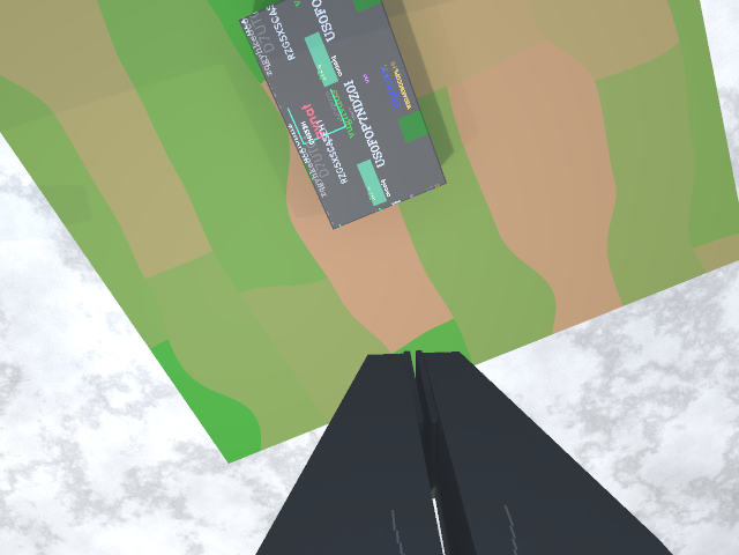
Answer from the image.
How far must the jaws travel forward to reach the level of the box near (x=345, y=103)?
Approximately 18.9 cm
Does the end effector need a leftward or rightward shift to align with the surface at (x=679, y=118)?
Right
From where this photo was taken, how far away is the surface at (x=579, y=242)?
Approximately 34.2 cm
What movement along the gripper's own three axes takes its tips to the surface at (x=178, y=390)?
Left by 13.0 cm, down by 14.4 cm, forward by 22.4 cm
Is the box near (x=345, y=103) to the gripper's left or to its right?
Left
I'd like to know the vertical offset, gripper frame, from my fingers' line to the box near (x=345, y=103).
Up by 4.1 cm
